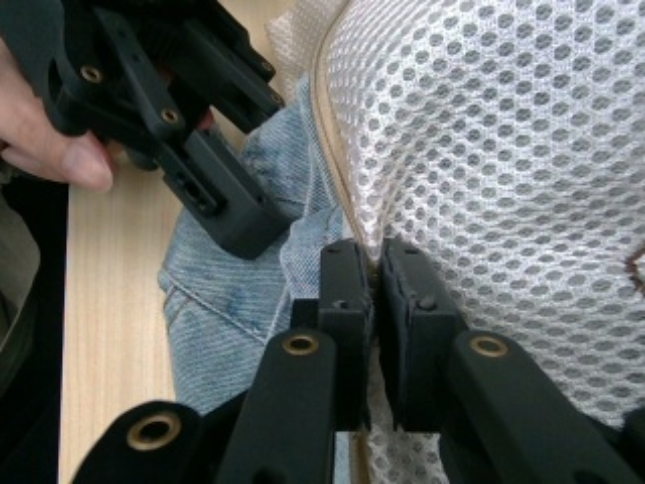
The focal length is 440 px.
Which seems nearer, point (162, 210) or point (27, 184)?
point (162, 210)

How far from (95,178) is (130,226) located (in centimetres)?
5.8

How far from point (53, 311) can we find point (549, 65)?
13.73 inches

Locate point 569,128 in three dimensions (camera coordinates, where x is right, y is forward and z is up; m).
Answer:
(0.056, 0.099, 0.026)

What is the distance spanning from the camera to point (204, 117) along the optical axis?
0.206 metres

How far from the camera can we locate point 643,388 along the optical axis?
97 mm

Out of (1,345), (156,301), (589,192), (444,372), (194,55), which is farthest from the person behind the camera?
(1,345)

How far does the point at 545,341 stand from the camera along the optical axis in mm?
106

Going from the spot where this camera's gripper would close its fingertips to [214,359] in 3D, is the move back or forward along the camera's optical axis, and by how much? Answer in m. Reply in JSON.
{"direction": "forward", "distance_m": 0.066}

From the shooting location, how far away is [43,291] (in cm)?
32.7

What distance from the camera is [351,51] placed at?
0.126 meters

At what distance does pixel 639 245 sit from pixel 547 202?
0.024 meters

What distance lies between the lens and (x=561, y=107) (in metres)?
0.099

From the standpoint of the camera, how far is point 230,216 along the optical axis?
0.139m

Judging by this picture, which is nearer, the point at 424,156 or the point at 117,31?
the point at 424,156

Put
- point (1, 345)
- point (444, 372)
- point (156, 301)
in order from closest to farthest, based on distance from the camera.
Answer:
point (444, 372) < point (156, 301) < point (1, 345)

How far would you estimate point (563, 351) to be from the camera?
10.4 cm

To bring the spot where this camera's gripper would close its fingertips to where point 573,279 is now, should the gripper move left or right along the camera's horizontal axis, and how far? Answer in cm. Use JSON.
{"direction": "right", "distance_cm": 5.1}

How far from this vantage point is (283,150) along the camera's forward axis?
0.569 ft

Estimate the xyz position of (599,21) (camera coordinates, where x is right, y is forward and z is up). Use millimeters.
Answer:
(59, 92, 47)

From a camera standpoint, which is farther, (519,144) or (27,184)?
(27,184)

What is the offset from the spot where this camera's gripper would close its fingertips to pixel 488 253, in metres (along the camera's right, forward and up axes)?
(0.034, 0.001, 0.004)

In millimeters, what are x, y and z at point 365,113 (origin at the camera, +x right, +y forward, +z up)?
(11, 110, 32)

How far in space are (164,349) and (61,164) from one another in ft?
0.308

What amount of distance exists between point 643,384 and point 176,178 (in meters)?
0.142

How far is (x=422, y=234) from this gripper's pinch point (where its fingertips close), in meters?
0.022

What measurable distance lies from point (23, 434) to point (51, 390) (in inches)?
1.23
